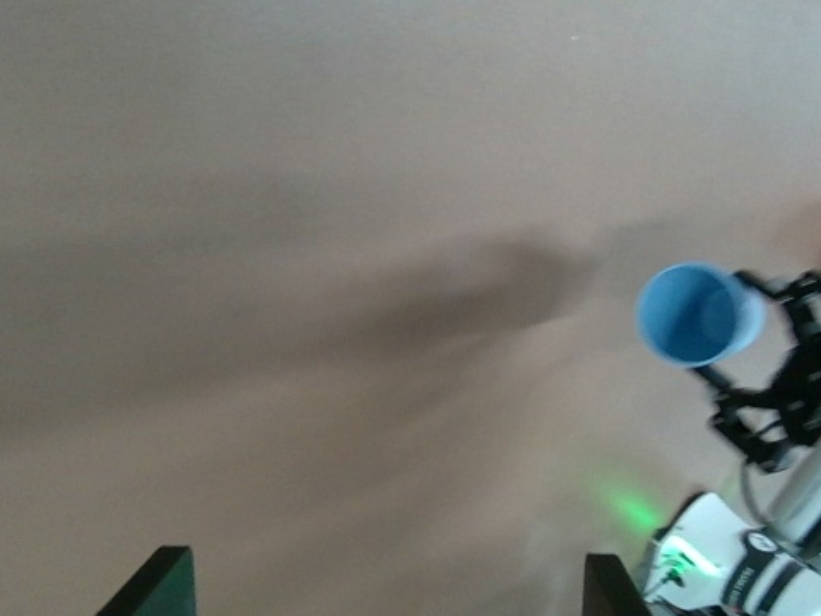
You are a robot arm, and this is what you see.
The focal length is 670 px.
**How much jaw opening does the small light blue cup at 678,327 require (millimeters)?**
83 millimeters.

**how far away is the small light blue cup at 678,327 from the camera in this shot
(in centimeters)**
51.9 centimeters.

